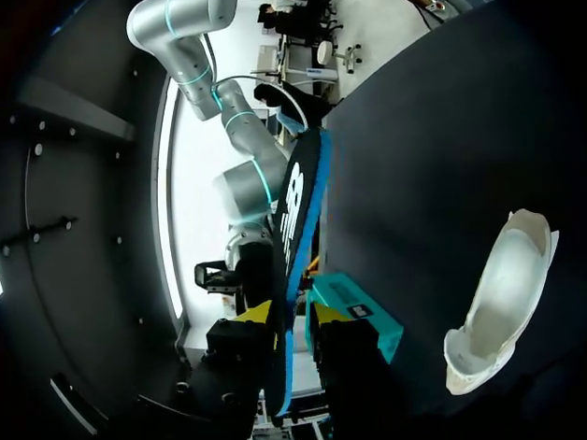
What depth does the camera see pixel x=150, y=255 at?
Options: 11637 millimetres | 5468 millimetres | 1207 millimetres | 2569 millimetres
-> 2569 millimetres
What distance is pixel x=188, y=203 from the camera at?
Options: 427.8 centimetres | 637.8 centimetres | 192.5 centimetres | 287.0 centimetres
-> 287.0 centimetres
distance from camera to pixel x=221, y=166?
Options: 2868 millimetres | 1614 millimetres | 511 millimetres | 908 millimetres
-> 2868 millimetres
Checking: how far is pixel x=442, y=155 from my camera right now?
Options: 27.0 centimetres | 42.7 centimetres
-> 27.0 centimetres
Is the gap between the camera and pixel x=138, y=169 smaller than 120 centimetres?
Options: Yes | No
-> No
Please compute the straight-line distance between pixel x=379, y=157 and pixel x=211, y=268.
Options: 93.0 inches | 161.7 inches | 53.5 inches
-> 93.0 inches
